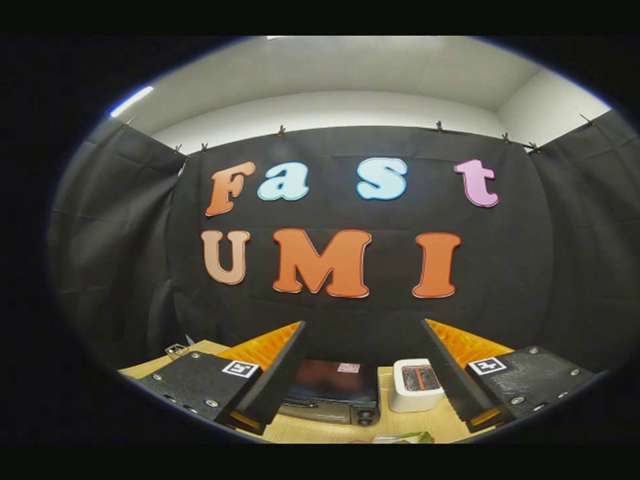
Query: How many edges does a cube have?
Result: A cube has 12 edges.
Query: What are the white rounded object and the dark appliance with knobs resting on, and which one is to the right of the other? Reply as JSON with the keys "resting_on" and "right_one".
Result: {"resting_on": "table", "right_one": "white rounded object"}
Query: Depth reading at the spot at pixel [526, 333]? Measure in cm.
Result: Close to 55.9cm.
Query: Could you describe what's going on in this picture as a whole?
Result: A two-fingered gripper reaches over a light wooden table, seen through a wide fisheye lens. A dark boxy appliance with knobs and a white rounded box-like object sit on the table. Behind them, colourful letters hang on a black curtain.
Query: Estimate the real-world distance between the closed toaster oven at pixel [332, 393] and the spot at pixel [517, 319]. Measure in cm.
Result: Close to 84.4cm.
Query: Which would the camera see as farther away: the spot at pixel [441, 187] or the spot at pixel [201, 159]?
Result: The spot at pixel [201, 159] lies farther out.
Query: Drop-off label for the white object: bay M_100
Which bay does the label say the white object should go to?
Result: The label says it should go to bay M_100.
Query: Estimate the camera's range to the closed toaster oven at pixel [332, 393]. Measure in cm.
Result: Looks like 40.7cm.
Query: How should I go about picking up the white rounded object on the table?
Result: Grip it gently by its opposite outer sides and lift it straight up, keeping it level.
